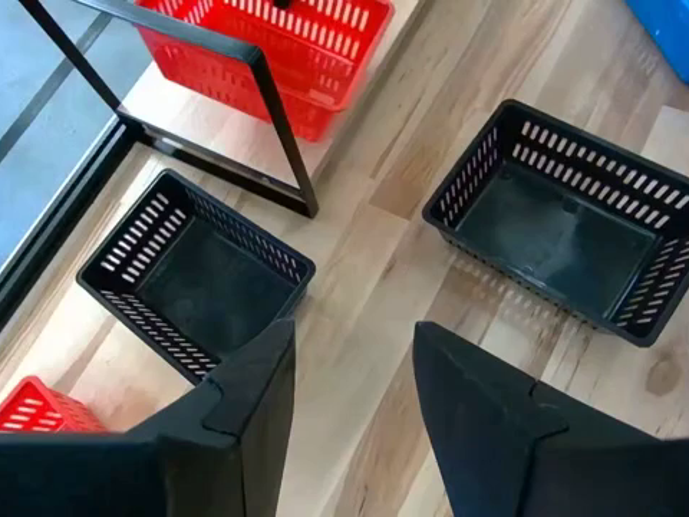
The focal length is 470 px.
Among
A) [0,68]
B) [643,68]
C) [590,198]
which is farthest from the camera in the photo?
[0,68]

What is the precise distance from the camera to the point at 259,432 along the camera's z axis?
66mm

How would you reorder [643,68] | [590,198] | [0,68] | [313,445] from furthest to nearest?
[0,68] → [643,68] → [590,198] → [313,445]

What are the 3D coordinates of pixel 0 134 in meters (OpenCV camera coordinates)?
(-1.364, -0.493, 1.760)

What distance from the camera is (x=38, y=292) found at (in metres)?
0.41

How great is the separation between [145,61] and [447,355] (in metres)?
2.02

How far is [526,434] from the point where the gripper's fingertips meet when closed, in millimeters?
52

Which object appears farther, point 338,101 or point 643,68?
point 643,68

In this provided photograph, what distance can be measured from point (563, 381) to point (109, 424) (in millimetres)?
343

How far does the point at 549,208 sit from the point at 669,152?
0.10 m

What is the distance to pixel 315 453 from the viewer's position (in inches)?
13.11

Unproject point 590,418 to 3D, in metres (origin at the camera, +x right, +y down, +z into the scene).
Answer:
(0.033, 0.022, 0.064)

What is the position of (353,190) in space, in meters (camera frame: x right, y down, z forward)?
(0.007, -0.058, 0.400)

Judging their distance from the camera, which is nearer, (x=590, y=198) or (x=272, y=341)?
(x=272, y=341)

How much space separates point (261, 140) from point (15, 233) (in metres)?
1.64

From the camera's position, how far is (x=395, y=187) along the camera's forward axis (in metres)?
0.40

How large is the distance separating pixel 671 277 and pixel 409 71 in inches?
10.66

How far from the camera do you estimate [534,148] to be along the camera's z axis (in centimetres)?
36.3

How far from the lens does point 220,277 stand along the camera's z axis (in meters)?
0.39

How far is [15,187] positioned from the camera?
1655mm

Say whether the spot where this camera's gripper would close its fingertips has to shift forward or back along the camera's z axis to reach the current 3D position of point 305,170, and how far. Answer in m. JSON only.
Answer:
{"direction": "forward", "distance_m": 0.221}

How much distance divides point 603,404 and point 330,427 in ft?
0.61

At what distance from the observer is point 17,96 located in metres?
1.82

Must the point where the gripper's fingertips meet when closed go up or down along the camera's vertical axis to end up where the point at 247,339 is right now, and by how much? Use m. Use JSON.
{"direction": "down", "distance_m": 0.044}

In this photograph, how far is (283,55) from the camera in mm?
376

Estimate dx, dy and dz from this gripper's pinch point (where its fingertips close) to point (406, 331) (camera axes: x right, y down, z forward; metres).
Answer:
(0.042, 0.035, 0.244)
